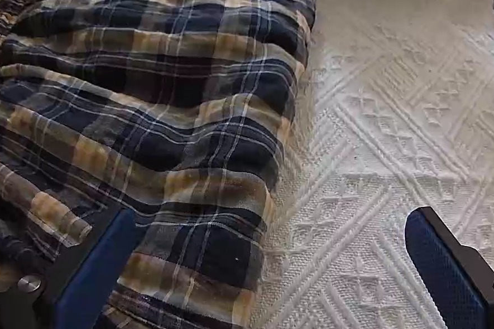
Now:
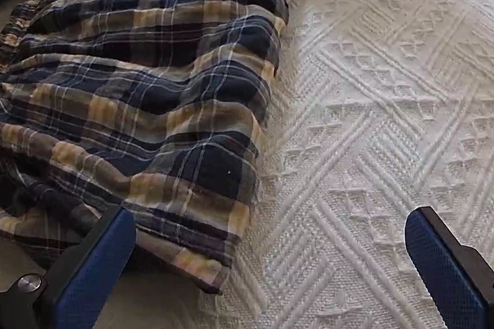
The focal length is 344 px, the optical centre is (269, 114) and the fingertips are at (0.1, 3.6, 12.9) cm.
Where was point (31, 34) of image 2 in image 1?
[15, 35]
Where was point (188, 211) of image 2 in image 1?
[190, 303]
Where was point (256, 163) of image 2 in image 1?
[264, 240]
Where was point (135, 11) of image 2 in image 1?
[136, 31]
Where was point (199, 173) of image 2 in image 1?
[203, 260]
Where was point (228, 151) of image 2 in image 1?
[236, 234]
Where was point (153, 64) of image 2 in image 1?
[151, 99]
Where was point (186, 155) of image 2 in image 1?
[187, 235]
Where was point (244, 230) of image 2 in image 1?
[248, 318]
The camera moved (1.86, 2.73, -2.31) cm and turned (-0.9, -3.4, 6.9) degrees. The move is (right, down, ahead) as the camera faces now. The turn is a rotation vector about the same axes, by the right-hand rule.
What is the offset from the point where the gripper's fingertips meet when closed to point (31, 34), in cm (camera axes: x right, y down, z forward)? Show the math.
In image 1: (15, 35)
Lens distortion: too large to triangulate
Estimated depth ≈ 22.5 cm
Right of the camera ≈ -19.3 cm
Down from the camera ≈ -6.5 cm
Offset = (right, down, depth) - fingertips = (-19.3, -6.5, 22.5) - (0.1, 3.6, 12.9) = (-19.4, -10.1, 9.6) cm
Between the fingers? no
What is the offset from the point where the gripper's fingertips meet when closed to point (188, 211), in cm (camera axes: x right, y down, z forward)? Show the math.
In image 1: (190, 303)
Lens distortion: too large to triangulate
Estimated depth ≈ 12.7 cm
Right of the camera ≈ -3.2 cm
Down from the camera ≈ 3.7 cm
Offset = (right, down, depth) - fingertips = (-3.2, 3.7, 12.7) - (0.1, 3.6, 12.9) = (-3.3, 0.1, -0.2) cm
Between the fingers? maybe
